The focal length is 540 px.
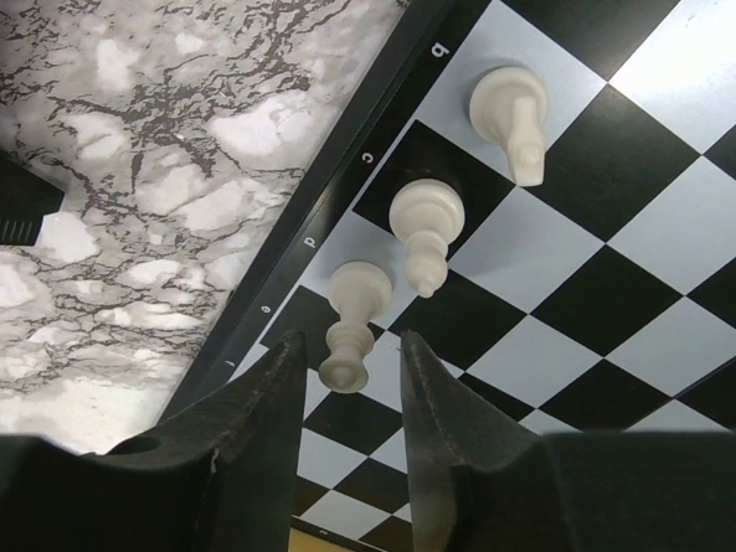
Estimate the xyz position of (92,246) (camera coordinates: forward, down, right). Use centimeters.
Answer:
(18.8, -1.0, -9.6)

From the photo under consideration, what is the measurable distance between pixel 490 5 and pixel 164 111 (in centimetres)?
9.5

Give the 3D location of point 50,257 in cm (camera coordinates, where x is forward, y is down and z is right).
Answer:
(19.4, -0.7, -11.4)

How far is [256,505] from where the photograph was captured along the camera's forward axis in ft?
0.263

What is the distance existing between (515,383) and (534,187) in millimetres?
75

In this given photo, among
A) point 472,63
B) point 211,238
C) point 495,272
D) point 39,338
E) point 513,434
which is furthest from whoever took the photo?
point 39,338

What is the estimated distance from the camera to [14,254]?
19.4 cm

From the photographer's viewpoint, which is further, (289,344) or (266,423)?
(289,344)

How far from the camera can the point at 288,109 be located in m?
0.151

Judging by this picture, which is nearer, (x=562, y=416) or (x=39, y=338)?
(x=562, y=416)

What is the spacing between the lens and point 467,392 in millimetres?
99

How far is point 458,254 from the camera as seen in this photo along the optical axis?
15.3 centimetres

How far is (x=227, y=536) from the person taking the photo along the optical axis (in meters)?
0.066

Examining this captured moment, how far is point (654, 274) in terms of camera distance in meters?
0.151

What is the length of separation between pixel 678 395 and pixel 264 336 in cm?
14.1

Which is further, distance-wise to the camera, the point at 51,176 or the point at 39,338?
the point at 39,338

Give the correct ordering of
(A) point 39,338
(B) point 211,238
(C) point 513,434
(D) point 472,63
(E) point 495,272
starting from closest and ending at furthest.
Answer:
(C) point 513,434
(D) point 472,63
(E) point 495,272
(B) point 211,238
(A) point 39,338

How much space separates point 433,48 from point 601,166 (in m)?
0.051

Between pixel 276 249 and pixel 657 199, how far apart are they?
0.106 m

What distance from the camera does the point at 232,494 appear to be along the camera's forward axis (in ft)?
0.219

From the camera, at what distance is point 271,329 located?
17.9 centimetres

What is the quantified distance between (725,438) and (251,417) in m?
0.068

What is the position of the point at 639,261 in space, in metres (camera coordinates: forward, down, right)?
(0.149, -0.004, 0.076)
